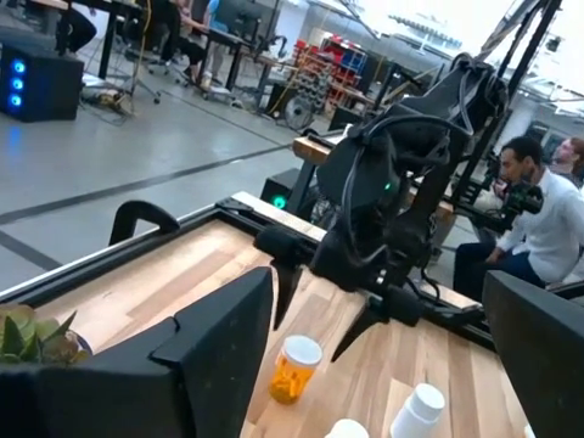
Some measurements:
If this photo were mirrored by mistake, on which side of the plant at (3, 336) would the white cap at (427, 400) appear, left or right?
a. left
b. right
=> a
Using only one horizontal arrow key, which one, right or left, walks a crosshair from the plant at (3, 336) onto the white cap at (427, 400)?
a. right
b. left
=> a
To bring the camera into contact with one of the plant at (3, 336) or the white cap at (427, 400), which needs less travel?
a. the plant
b. the white cap
=> a
